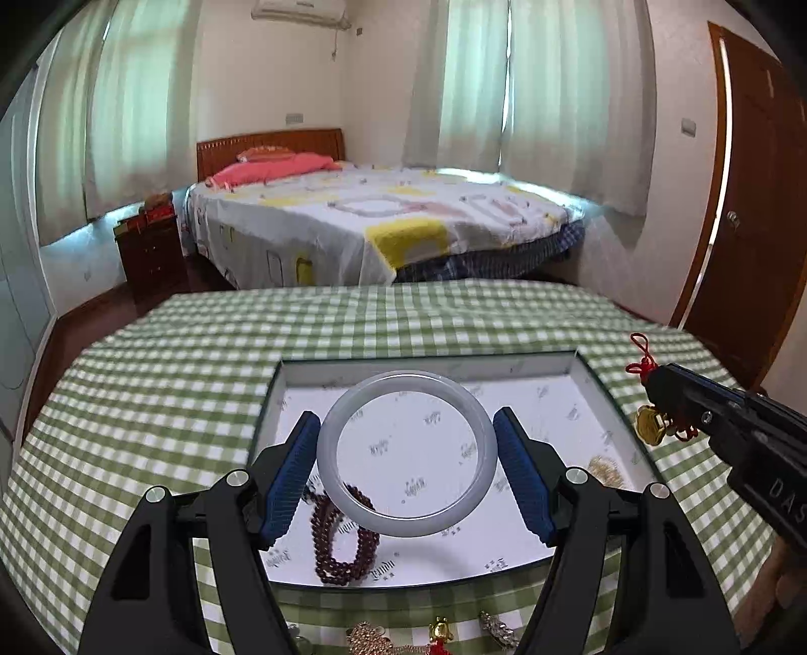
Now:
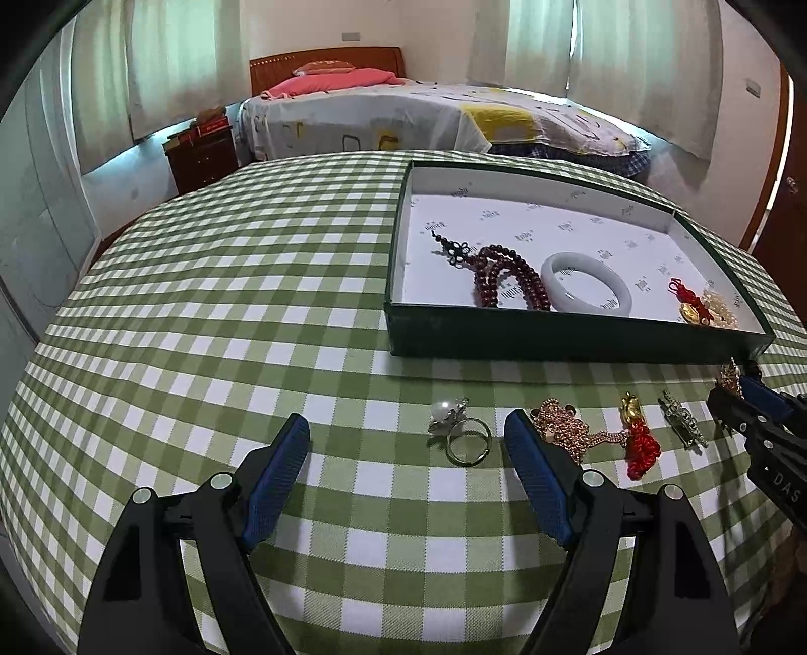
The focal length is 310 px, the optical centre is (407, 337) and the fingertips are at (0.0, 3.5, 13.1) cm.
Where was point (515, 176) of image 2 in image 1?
[385, 364]
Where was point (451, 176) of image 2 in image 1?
[320, 370]
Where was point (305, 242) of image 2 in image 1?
[204, 431]
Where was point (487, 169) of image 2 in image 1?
[356, 362]
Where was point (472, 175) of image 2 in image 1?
[340, 367]
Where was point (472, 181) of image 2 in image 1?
[342, 374]
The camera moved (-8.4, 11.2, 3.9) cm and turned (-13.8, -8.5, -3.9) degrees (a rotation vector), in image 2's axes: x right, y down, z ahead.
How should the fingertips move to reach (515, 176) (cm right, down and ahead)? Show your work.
In image 1: (385, 364)
Lens distortion: too large to triangulate
Estimated depth: about 26.4 cm
Right of the camera: about 10.7 cm
Down from the camera: about -16.0 cm
From the fingertips = (right, down, depth) - fingertips = (10.7, -16.0, 26.4) - (0.0, 3.5, 13.1) = (10.7, -19.5, 13.3) cm
Would the fingertips close on that exact spot? no
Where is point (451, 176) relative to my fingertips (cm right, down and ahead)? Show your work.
In image 1: (320, 370)
Lens distortion: too large to triangulate
Estimated depth: about 27.0 cm
Right of the camera: about 4.2 cm
Down from the camera: about -15.6 cm
From the fingertips = (right, down, depth) - fingertips = (4.2, -15.6, 27.0) - (0.0, 3.5, 13.1) = (4.2, -19.1, 13.9) cm
Would the fingertips close on that exact spot? no
